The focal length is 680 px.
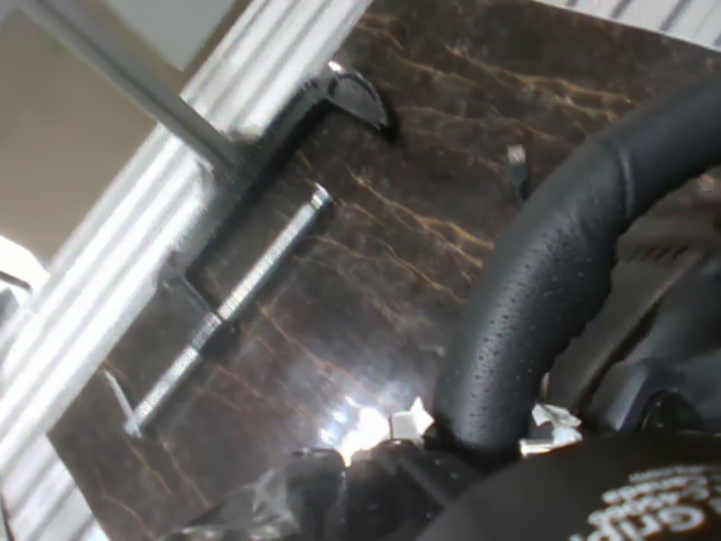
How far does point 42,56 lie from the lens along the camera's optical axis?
1.74m

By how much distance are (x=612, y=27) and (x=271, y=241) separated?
346 mm

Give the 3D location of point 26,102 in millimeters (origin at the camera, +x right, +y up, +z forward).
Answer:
(-869, 435, 1780)

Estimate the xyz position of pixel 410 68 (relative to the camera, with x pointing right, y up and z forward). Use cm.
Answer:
(4.8, 19.1, 64.5)

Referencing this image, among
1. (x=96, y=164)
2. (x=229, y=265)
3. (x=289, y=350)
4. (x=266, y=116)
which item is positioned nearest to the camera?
(x=289, y=350)

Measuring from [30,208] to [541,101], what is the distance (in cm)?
175.2

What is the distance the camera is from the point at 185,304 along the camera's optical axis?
25.19 inches

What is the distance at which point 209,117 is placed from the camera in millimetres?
769

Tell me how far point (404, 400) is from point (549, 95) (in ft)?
0.90

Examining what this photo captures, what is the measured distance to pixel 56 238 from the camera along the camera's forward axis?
203.1cm

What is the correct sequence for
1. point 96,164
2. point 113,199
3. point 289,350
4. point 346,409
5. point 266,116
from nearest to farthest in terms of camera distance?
point 346,409 < point 289,350 < point 266,116 < point 113,199 < point 96,164

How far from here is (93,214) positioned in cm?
80.8

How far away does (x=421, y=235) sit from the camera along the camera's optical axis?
0.56 meters

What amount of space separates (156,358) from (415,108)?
0.34m

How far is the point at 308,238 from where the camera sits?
2.046ft

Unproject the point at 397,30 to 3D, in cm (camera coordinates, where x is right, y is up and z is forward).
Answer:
(3.6, 23.7, 67.6)

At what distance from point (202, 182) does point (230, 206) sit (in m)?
0.08

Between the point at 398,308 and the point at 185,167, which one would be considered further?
the point at 185,167

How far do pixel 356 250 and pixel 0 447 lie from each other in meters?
0.45

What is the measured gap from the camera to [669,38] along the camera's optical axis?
52.5cm

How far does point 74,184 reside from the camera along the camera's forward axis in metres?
1.97

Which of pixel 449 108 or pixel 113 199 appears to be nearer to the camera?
pixel 449 108

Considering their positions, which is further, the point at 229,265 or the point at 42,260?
the point at 42,260
